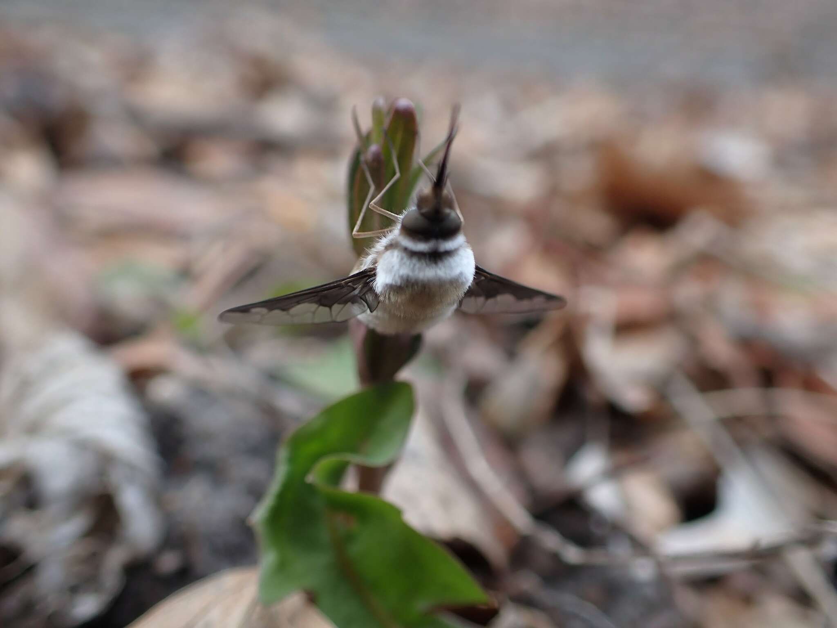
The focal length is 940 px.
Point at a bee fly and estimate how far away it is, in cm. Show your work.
Pixel: (407, 271)
Opposite edges: (218, 317), (560, 297)
Apparent size = sqrt((560 - 218)^2 + (317 - 297)^2) = 343 px
Physical size ≈ 2.3 cm
Depth = focal length * physical size / apparent size = 940 * 2.3 / 343 = 6.3 cm
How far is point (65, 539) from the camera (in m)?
0.078
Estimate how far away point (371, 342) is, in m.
0.070
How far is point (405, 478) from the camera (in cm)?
8.8
